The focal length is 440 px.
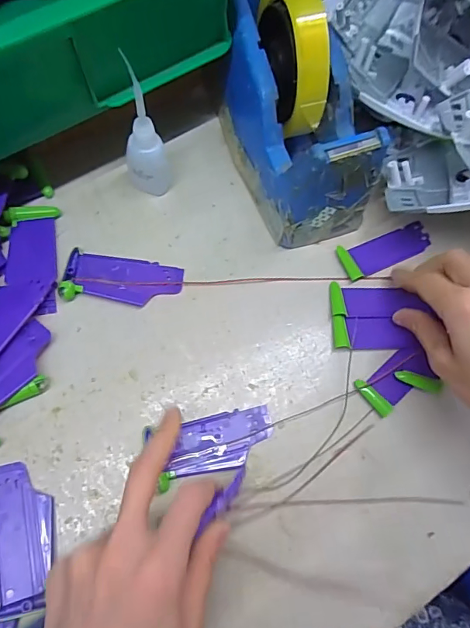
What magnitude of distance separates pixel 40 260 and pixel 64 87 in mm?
121

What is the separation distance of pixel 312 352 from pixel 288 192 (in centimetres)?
11.7

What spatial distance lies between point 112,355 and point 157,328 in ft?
0.127

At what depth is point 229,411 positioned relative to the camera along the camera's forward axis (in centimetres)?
31.0

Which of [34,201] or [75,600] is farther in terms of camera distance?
[34,201]

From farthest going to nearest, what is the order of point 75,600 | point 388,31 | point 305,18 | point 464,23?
point 388,31 > point 464,23 > point 305,18 > point 75,600

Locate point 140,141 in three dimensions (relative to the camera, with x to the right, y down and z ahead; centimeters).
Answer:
(-7.0, -12.6, 32.3)

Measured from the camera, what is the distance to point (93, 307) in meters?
0.327

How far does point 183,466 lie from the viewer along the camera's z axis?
0.946 feet

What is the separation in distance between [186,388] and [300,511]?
0.376 ft

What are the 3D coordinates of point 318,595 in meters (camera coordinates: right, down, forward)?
(0.053, 0.181, 0.276)

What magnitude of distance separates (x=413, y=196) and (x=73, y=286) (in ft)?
0.872

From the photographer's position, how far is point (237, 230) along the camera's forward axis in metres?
0.366

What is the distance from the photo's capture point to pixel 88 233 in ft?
1.143

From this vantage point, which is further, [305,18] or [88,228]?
[88,228]

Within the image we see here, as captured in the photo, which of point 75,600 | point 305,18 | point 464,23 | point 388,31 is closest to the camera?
point 75,600

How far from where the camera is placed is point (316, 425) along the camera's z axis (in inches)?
12.32

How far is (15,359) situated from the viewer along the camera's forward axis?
0.295 meters

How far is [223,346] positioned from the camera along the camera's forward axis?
32.7 centimetres

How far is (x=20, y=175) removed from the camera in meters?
0.340

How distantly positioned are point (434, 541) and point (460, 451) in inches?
2.54

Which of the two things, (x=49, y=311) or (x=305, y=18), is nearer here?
(x=305, y=18)

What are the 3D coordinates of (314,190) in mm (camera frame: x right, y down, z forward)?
(53, -84, 308)
